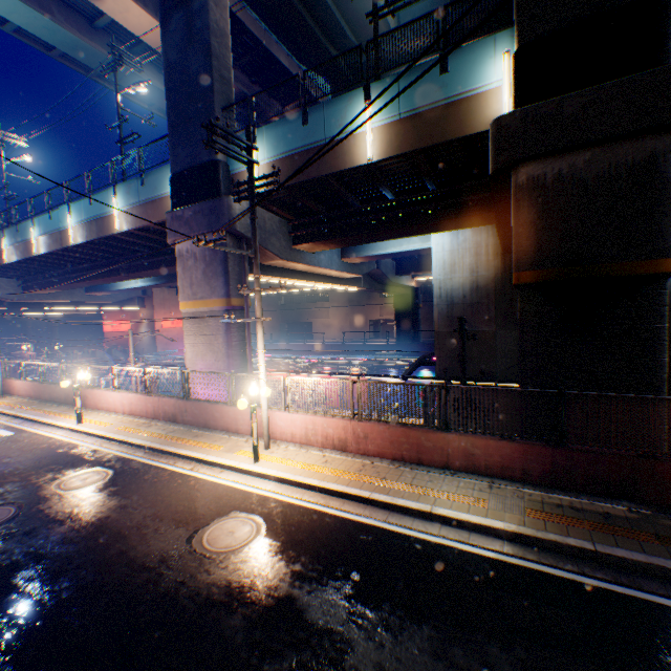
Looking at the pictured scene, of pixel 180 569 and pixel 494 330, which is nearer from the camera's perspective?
pixel 180 569

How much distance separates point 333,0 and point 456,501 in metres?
28.9

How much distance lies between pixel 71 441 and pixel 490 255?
20779mm

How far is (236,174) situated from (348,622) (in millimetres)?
15258

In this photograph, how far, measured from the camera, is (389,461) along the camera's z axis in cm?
933

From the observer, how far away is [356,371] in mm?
35281

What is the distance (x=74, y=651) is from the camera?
4.52 metres

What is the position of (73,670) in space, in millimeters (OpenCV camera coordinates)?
(-3332, 4267, 4273)

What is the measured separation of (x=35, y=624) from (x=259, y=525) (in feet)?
11.7

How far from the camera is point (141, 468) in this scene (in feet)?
33.5

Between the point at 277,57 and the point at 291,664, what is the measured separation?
34450mm

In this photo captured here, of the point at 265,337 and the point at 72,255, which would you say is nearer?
the point at 72,255

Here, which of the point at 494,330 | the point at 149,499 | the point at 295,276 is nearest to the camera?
the point at 149,499

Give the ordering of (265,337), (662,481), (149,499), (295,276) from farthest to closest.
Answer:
(265,337), (295,276), (149,499), (662,481)

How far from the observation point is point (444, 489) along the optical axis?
308 inches

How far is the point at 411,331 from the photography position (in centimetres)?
3278

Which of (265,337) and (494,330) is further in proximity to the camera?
(265,337)

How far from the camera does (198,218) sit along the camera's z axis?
14.5 m

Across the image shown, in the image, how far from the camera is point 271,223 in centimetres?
1587

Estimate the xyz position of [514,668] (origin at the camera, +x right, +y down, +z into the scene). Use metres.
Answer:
(2.16, 4.03, 4.06)

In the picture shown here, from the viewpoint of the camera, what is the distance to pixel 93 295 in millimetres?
38062

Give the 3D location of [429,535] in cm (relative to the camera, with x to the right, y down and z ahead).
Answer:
(183, 390, 655)

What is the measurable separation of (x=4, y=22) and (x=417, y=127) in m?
31.0
